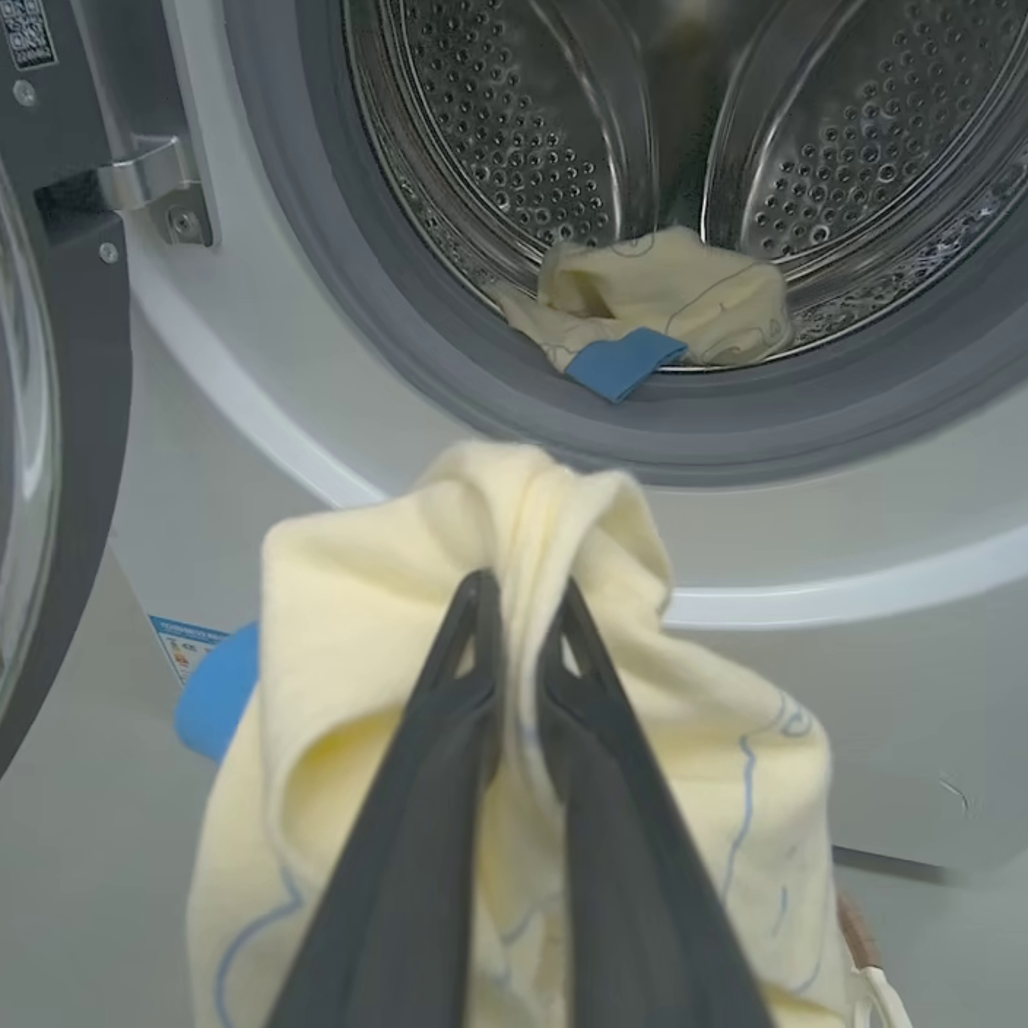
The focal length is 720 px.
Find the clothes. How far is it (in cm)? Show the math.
Position in the image: (665, 298)
Opposite edges: (496, 303), (786, 293)
Span in the image = √((786 - 496)² + (303 - 293)²) = 290 px
Real span ≈ 14.5 cm
Depth = focal length · real span / span in the image = 720 · 14.5 / 290 = 36.0 cm
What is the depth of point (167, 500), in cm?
35.3
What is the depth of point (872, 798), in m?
0.46
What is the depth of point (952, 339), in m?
0.28
